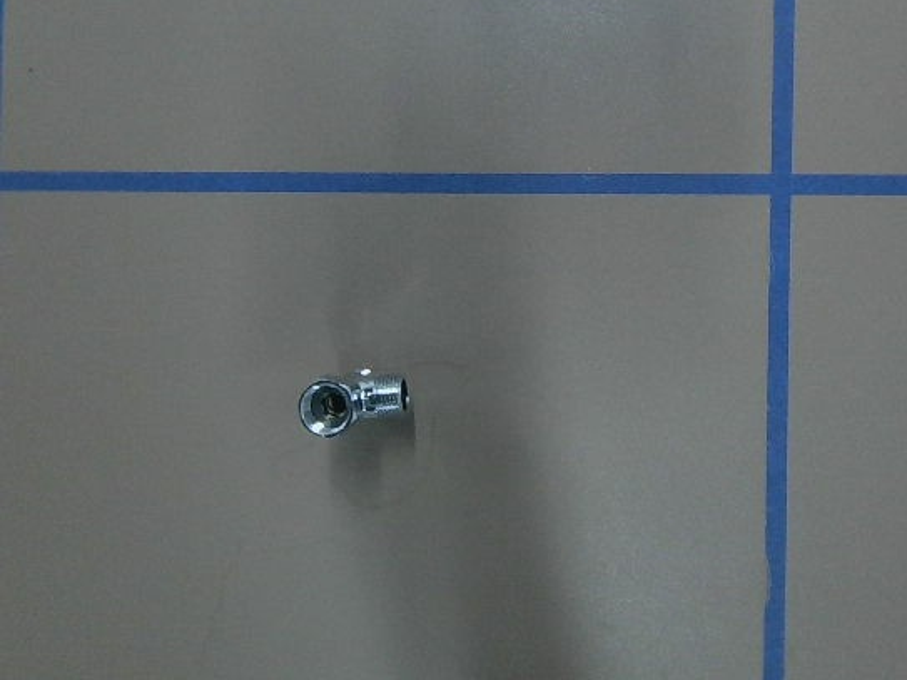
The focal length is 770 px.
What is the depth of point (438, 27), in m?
0.385
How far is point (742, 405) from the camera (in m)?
0.378
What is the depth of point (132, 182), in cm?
39.4
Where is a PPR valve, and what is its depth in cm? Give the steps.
Location: (336, 403)
Opposite edges: (300, 415), (406, 384)
Apparent size = √((406 − 300)² + (415 − 384)²) = 110 px
Actual size ≈ 4.8 cm
Depth = focal length × actual size ÷ apparent size = 770 × 4.8 ÷ 110 = 33.6 cm
